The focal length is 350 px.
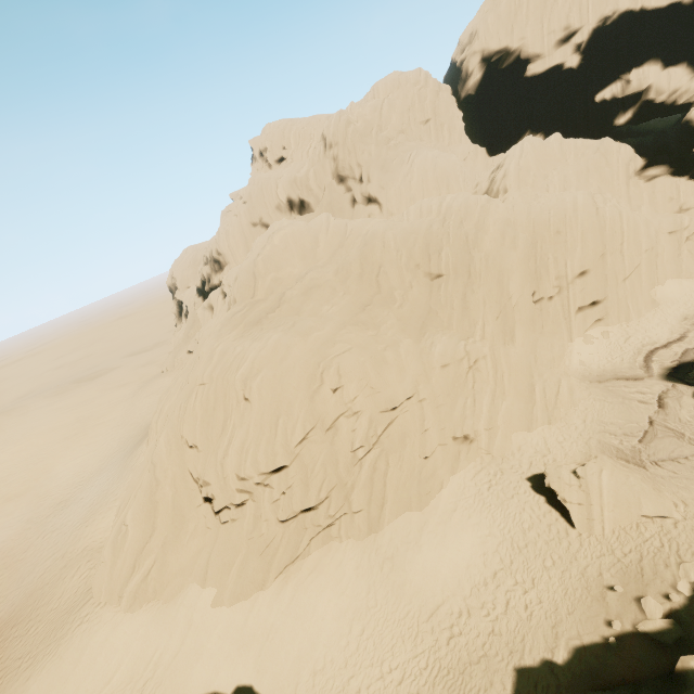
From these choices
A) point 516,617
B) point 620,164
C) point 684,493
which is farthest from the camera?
point 620,164

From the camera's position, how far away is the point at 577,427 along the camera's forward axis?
67.7ft

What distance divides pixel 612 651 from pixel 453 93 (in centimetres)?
5673

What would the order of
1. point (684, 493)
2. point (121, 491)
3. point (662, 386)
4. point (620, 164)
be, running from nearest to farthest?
point (684, 493) → point (662, 386) → point (121, 491) → point (620, 164)

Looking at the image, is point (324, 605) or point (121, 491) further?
point (121, 491)

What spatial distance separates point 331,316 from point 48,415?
40.0 meters

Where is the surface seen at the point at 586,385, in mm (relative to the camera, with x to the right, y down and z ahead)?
(16085, 2590, 23344)

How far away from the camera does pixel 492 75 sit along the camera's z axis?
4247 centimetres

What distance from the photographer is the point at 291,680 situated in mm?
14070

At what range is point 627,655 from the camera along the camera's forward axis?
1148 cm

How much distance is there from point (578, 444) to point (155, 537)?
2333cm

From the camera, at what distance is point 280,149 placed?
159 ft

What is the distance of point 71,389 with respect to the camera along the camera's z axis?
49.5m

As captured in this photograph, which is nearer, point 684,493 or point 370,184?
point 684,493

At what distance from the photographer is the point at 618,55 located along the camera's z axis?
35.3 metres

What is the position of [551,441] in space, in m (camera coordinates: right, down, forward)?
(11.98, 5.56, 20.34)

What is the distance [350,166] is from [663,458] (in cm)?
3650

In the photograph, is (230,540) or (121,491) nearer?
(230,540)

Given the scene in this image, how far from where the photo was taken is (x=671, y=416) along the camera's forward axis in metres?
19.1

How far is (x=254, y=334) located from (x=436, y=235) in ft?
53.0

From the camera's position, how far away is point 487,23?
136 feet

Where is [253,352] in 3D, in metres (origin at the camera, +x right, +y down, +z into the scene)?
(-4.81, 0.31, 17.80)

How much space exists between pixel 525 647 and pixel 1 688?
22793 millimetres
